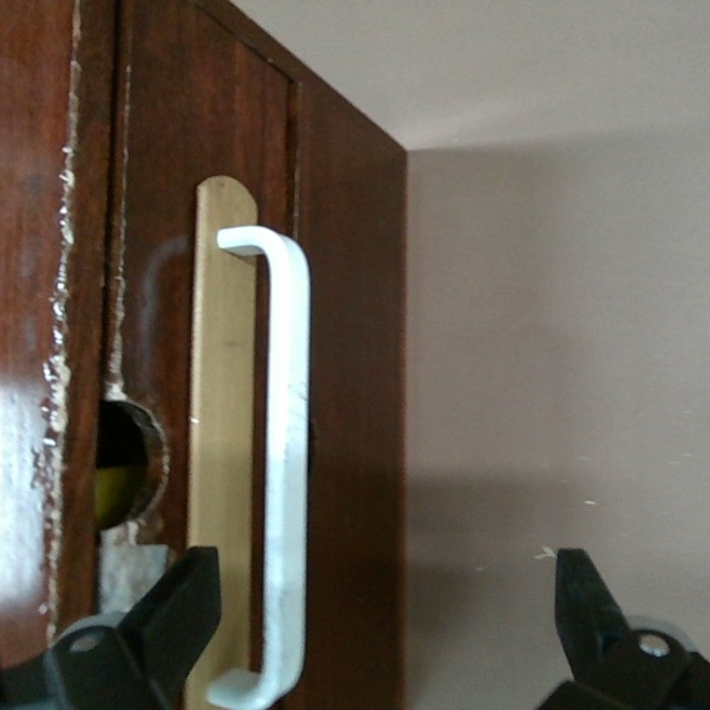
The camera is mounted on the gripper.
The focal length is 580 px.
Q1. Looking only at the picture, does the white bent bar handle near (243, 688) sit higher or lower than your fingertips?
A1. Lower

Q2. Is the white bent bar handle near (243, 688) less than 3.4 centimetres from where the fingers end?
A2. No

